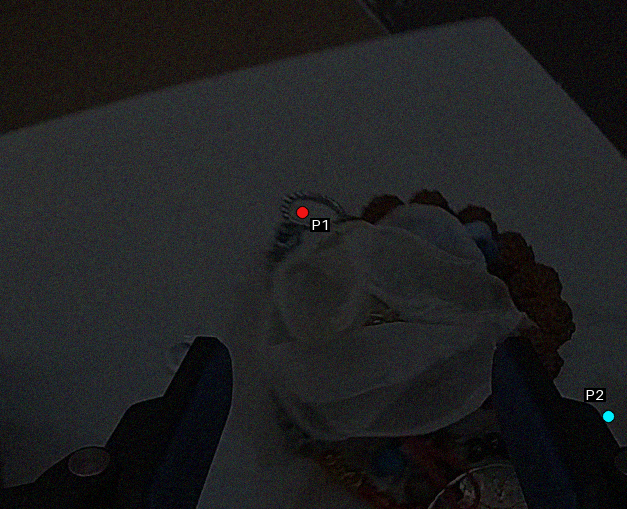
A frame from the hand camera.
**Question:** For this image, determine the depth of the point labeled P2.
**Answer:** The camera is separated from the point labeled P2 by 18.8 centimeters.

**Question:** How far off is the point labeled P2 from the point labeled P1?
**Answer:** A straight line from the point labeled P1 to the point labeled P2 would be 13.8 centimeters long.

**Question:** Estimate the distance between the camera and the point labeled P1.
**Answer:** The point labeled P1 lies at roughly 21.9 centimeters from the camera.

